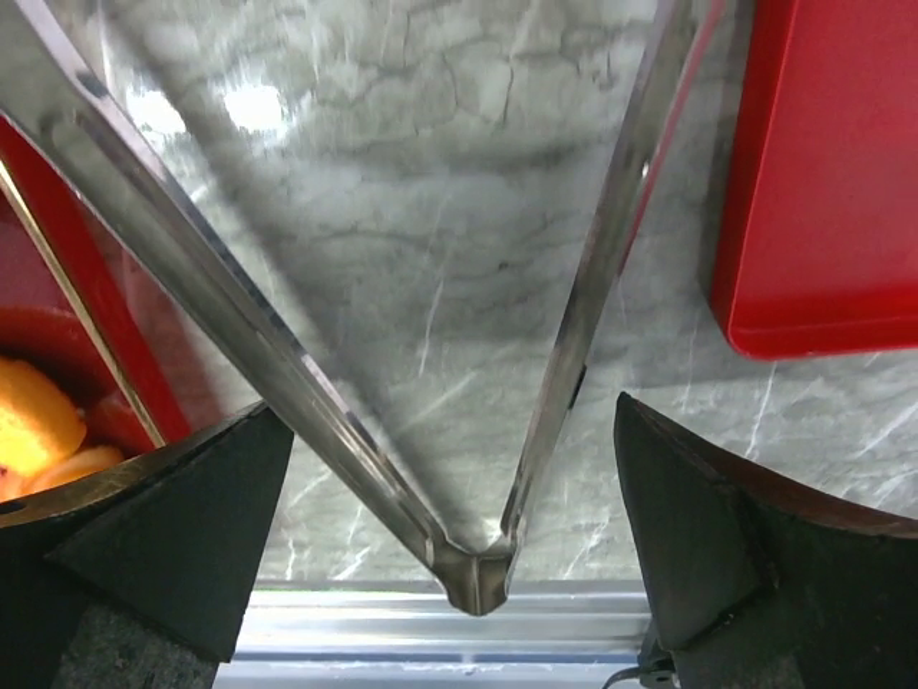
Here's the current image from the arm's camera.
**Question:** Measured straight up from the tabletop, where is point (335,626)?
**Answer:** 0.0 cm

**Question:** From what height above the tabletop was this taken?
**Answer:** 11.4 cm

